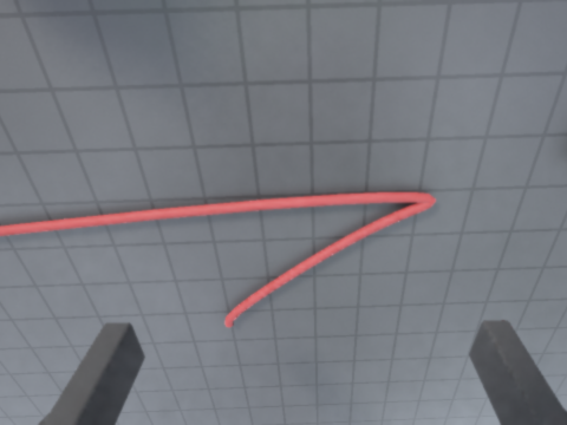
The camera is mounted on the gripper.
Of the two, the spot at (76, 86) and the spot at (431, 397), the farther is the spot at (431, 397).
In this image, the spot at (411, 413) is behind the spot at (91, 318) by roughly 0.04 m.
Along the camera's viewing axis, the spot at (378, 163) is 0.13 m out.
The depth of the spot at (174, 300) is 0.18 m.
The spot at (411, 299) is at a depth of 0.17 m.
